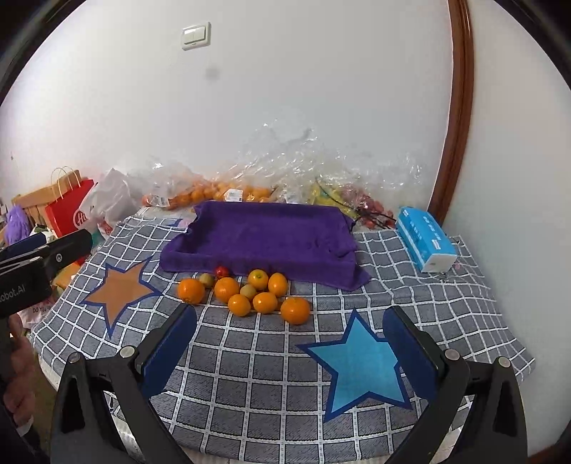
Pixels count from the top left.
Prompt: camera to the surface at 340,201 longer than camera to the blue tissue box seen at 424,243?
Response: Yes

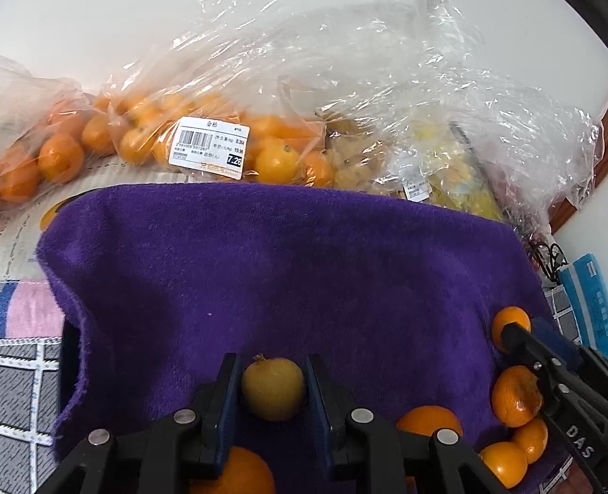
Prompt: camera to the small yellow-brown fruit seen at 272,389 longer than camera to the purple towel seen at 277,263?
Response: No

